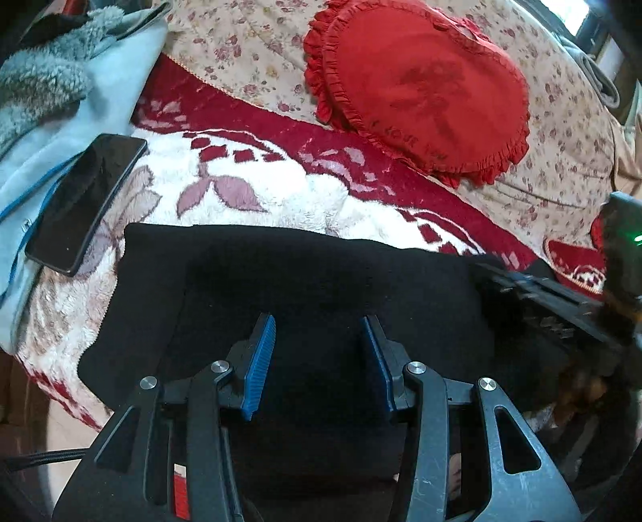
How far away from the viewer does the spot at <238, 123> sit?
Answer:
0.258 meters.
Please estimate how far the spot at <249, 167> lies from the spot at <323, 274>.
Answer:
0.133 meters.
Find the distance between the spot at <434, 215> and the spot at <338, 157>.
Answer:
0.122 meters.
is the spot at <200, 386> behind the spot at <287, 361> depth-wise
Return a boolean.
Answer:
False
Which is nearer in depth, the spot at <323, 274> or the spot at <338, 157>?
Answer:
The spot at <323, 274>.
